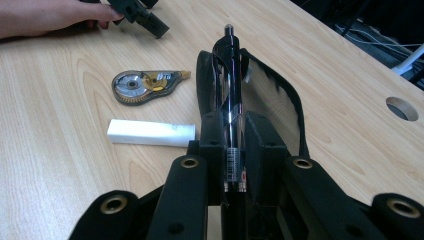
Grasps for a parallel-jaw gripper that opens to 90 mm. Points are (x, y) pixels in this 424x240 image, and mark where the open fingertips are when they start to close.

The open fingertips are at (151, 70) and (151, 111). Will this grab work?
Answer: Yes

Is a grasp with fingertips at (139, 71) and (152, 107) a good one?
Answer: Yes

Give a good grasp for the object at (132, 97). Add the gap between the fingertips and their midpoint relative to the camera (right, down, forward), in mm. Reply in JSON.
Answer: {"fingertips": [[151, 68], [159, 109]], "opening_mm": 73, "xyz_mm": [-73, -41, 282]}

